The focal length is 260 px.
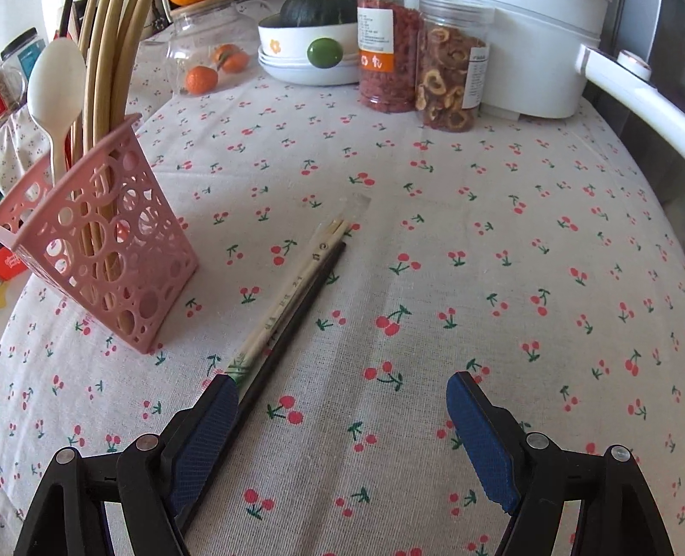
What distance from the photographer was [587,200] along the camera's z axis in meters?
0.194

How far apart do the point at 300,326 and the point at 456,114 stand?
214 mm

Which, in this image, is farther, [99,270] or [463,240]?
[463,240]

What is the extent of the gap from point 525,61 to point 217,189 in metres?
0.282

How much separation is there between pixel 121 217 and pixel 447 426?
16.9cm

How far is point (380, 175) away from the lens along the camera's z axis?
20.8 centimetres

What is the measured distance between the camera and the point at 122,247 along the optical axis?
4.62 inches

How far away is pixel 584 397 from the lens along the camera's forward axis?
0.392 feet

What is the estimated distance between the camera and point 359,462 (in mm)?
116

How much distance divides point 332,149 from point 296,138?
0.037 meters

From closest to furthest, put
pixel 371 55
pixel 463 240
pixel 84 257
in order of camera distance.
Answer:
pixel 84 257 < pixel 463 240 < pixel 371 55

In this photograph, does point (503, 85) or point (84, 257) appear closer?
point (84, 257)

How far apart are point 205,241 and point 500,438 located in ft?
0.608

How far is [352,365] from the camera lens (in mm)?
140

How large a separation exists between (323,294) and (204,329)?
6.6 cm

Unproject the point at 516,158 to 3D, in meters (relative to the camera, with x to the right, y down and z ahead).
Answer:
(0.142, -0.107, 0.220)

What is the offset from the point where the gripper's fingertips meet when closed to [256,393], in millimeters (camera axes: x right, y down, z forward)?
(-41, 11, 5)

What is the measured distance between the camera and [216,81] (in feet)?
1.026

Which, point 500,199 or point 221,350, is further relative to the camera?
point 500,199

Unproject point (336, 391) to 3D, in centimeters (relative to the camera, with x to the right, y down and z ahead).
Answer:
(-0.3, 4.5, 13.4)

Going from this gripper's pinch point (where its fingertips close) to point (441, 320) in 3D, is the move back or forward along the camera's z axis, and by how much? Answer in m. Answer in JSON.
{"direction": "forward", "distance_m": 0.021}

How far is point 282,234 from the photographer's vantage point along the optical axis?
0.605ft

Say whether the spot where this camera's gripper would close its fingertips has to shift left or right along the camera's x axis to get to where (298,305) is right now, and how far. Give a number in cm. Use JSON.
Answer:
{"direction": "left", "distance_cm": 2.4}

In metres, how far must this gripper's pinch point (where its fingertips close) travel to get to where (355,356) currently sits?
0.015

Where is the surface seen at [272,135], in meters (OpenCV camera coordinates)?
(-0.061, -0.130, 0.245)

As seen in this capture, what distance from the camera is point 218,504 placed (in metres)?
0.106

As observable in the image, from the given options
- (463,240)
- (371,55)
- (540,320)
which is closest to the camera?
(540,320)
